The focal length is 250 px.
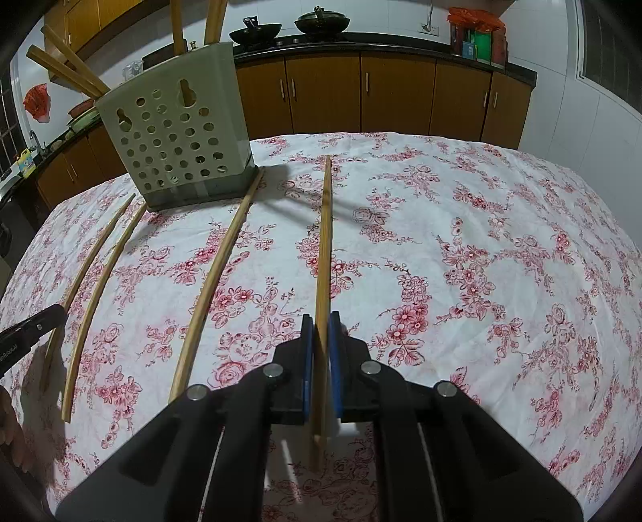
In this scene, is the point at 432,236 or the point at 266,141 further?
the point at 266,141

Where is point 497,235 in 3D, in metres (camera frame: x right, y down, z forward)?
(0.152, -0.023, 0.169)

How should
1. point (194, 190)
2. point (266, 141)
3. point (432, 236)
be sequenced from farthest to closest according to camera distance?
point (266, 141) > point (194, 190) > point (432, 236)

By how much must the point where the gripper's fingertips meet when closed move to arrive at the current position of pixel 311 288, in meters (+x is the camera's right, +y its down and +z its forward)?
(-0.006, -0.020, 0.020)

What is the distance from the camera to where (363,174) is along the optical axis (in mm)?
233

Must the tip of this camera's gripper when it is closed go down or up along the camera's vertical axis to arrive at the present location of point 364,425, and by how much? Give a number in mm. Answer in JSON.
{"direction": "down", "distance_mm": 40}

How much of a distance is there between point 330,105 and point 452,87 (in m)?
0.717

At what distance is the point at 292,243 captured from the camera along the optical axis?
17.5 cm

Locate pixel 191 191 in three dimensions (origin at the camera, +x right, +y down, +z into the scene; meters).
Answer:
(-0.125, -0.069, 0.213)

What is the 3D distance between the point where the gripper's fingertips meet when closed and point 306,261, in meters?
0.051

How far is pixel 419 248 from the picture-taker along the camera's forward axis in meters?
0.165

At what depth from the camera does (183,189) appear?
8.27 inches

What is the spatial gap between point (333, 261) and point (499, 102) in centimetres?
167.6

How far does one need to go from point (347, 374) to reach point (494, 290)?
126 mm

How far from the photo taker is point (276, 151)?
10.96 inches

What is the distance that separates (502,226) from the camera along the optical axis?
0.176 m

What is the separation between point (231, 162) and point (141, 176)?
0.103m

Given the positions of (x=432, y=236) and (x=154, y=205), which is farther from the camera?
(x=154, y=205)

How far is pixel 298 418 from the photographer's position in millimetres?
60

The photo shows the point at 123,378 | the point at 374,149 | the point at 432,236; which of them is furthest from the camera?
the point at 374,149

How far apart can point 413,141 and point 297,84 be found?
3.518ft

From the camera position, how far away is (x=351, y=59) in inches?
36.13

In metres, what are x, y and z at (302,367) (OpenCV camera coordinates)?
(-0.006, 0.036, 0.079)

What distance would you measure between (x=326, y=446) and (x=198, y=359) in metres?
0.083

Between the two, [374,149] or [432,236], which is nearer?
[432,236]

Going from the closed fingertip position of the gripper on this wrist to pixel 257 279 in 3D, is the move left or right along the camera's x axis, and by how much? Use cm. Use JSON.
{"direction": "left", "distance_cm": 4.1}

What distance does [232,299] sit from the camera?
0.147m
